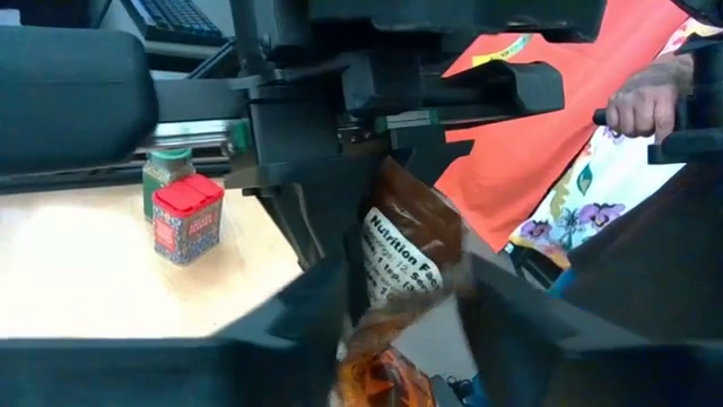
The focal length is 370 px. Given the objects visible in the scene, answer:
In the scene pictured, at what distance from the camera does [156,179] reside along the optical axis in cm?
39.6

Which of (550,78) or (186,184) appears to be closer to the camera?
(550,78)

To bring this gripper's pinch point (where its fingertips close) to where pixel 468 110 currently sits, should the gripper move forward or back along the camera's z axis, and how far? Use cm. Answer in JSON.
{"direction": "forward", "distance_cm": 3.2}

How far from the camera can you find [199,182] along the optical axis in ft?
1.329

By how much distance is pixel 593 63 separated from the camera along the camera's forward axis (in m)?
1.493

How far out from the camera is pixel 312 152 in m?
0.104

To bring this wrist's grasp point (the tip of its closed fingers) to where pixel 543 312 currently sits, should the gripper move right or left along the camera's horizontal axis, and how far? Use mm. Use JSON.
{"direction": "right", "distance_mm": 23}

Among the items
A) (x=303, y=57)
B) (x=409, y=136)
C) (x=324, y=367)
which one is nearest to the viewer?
(x=324, y=367)

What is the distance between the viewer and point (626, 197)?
1.400 m

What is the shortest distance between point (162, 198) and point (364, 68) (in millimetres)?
343

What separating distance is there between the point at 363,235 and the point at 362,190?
1.5 cm

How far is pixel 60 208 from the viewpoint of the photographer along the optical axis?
419 millimetres

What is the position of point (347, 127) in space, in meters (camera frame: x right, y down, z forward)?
(-0.005, -0.026, 0.117)

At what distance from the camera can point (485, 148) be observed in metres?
2.001

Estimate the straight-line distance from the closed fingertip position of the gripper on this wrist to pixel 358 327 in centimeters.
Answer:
2.4

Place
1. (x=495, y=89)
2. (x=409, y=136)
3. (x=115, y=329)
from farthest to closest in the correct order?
(x=115, y=329)
(x=495, y=89)
(x=409, y=136)

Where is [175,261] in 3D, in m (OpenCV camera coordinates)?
(-0.212, 0.061, 0.409)

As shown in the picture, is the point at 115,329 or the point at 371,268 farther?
the point at 115,329

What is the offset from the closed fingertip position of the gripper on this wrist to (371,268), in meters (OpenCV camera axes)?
(-0.008, 0.000, 0.006)

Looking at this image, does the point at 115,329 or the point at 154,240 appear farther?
the point at 154,240

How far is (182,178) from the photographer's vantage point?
0.404 metres

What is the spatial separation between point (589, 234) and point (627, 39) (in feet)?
2.547

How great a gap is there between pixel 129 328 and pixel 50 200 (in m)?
0.207

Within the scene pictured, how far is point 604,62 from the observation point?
1.460 metres

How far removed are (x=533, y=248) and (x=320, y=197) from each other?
1849mm

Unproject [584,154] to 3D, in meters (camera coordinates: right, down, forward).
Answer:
(0.909, -0.219, 1.501)
